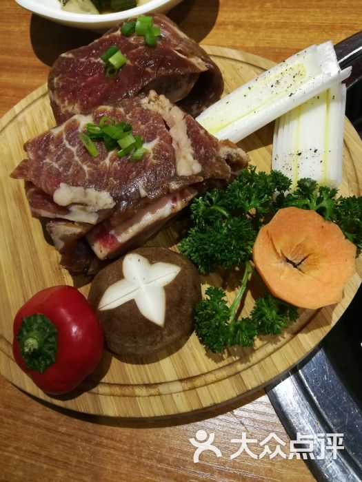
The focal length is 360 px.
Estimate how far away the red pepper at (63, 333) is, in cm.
16.6
